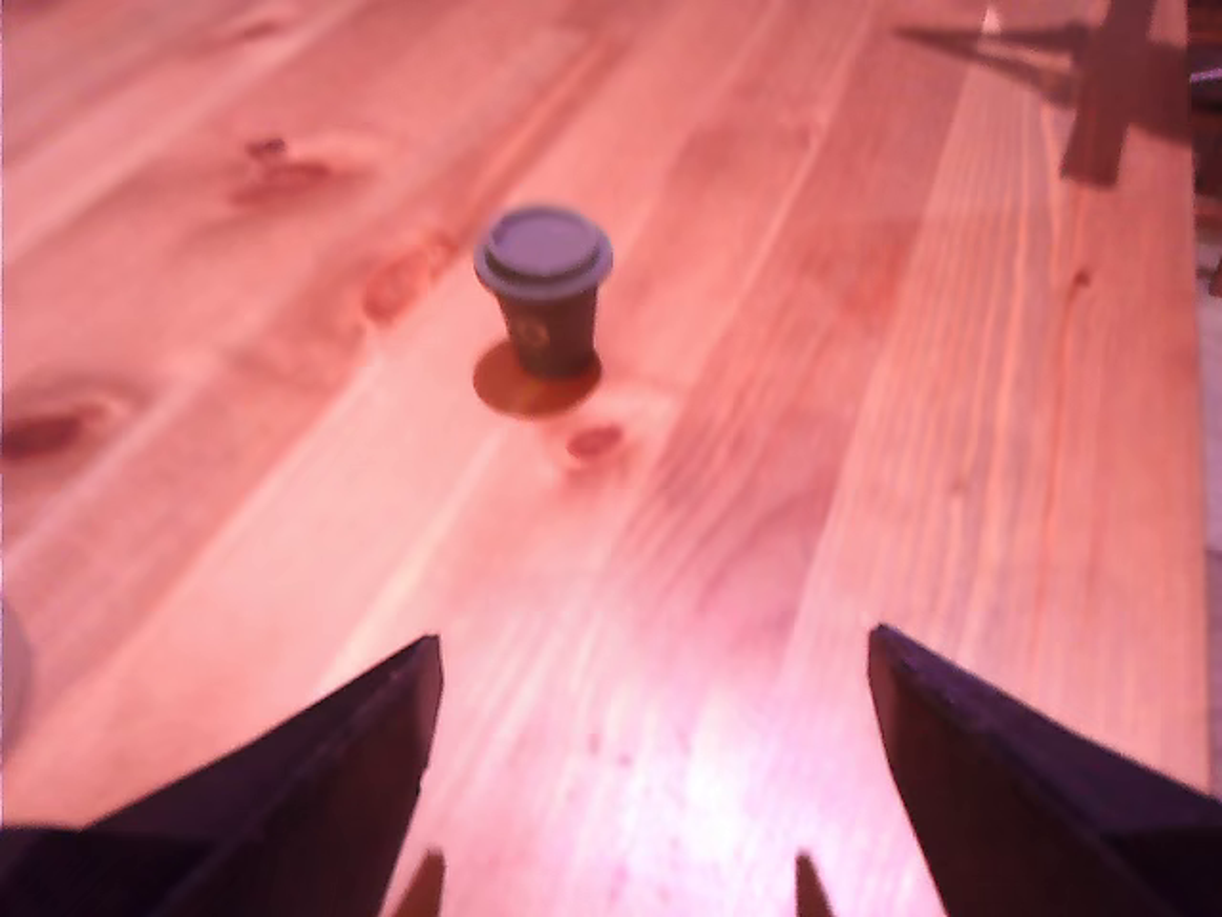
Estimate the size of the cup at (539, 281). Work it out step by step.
True span ≈ 4.5 cm
Opposite edges: (523, 366), (553, 207)
Span in the image = √((553 − 523)² + (366 − 207)²) = 162 px
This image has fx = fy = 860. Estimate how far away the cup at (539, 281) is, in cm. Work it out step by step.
Depth = focal length × true span ÷ span in the image = 860 × 4.5 ÷ 162 = 23.9 cm
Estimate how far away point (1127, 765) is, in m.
0.09
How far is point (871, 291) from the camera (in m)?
0.27
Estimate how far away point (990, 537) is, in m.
0.21
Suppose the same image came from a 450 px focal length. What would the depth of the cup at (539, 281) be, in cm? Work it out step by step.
Depth = focal length × true span ÷ span in the image = 450 × 4.5 ÷ 162 = 12.5 cm
